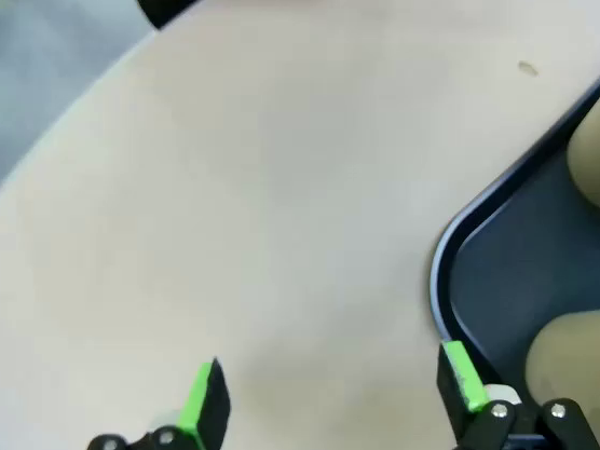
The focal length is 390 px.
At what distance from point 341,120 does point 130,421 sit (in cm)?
26.9

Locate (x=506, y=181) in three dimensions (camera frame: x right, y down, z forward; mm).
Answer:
(129, -27, 222)

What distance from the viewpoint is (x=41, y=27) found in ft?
5.259

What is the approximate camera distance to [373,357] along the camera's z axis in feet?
0.748

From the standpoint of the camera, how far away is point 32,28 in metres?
1.619

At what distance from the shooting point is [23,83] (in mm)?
1547

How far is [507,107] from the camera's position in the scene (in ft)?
0.779

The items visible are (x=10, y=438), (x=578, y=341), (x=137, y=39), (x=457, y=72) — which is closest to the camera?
(x=578, y=341)

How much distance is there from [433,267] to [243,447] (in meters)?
0.171

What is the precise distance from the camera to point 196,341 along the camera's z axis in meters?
0.252

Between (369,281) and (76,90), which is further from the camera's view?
(76,90)

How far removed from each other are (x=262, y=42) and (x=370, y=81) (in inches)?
3.64

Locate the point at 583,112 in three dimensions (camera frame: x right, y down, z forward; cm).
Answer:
(20.1, -7.9, 22.0)

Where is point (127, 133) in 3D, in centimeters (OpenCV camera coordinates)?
(-14.1, -7.4, 29.4)

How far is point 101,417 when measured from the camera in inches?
10.08

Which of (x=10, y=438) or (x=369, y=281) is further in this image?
(x=10, y=438)

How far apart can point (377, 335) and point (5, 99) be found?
7.141ft

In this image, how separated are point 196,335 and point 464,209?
192 millimetres

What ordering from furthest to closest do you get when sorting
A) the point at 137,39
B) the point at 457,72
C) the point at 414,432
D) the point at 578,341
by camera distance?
1. the point at 137,39
2. the point at 457,72
3. the point at 414,432
4. the point at 578,341

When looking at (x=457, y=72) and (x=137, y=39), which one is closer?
(x=457, y=72)

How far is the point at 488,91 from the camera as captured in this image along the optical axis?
0.795ft

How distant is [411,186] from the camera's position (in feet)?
0.794

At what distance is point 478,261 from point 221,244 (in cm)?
16.6
